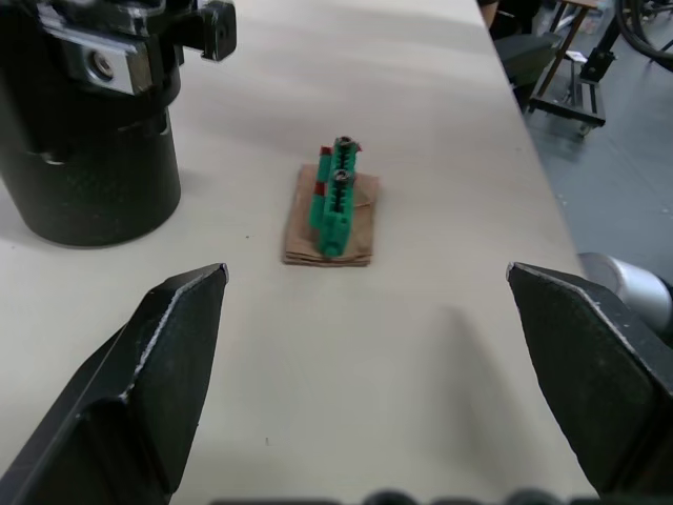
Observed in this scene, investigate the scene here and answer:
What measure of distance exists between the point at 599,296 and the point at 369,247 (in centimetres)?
7.1

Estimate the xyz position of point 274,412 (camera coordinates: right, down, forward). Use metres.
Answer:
(-0.014, 0.036, 0.091)

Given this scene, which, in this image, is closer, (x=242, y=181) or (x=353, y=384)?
(x=353, y=384)

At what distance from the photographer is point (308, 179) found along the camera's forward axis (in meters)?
0.15

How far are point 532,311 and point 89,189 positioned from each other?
0.12 m

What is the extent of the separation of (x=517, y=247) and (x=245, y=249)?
0.304ft

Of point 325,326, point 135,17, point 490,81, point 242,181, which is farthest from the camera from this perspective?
point 490,81

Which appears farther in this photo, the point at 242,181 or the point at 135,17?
the point at 242,181

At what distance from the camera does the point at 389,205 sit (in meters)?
0.15

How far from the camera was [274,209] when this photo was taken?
14.2 cm

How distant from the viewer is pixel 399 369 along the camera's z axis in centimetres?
10.4

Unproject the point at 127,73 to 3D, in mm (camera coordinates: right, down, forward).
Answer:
(-42, -35, 82)

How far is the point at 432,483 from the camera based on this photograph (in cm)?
8.6

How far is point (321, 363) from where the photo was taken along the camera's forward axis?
0.336 feet

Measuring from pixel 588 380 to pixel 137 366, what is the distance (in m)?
0.07

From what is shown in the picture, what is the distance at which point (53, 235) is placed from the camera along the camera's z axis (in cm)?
11.9

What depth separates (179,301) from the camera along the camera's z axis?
74 millimetres

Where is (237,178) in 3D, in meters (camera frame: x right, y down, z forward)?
(-0.036, -0.026, 0.151)

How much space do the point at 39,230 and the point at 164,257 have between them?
3.7 centimetres

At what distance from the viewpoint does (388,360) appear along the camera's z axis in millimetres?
106

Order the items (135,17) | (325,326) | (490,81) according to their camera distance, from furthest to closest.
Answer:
(490,81) → (325,326) → (135,17)

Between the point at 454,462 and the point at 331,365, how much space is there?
1.37 inches

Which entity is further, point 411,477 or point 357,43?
point 357,43
